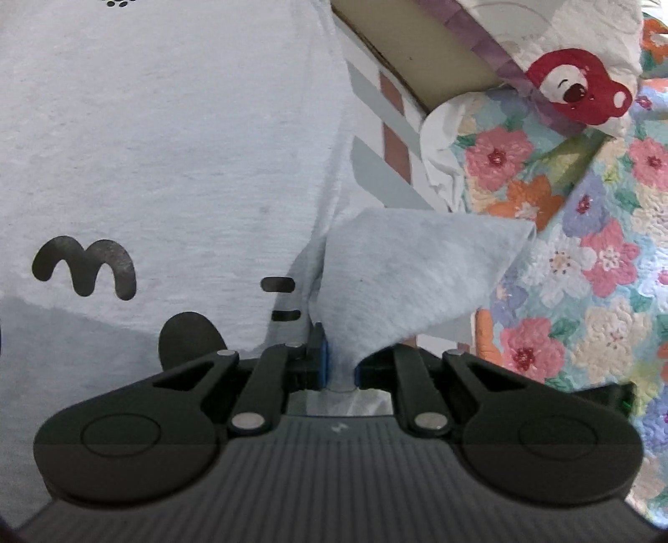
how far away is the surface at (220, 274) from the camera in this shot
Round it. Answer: Roughly 6 inches from the viewpoint.
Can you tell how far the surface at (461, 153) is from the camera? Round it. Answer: Maybe 23 inches.
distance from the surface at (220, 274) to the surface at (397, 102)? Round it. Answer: Approximately 16 inches.
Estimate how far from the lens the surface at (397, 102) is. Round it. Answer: Roughly 17 inches from the viewpoint.
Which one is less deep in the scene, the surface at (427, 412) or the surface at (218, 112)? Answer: The surface at (427, 412) is nearer the lens.
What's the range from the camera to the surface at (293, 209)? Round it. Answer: Approximately 8 inches.
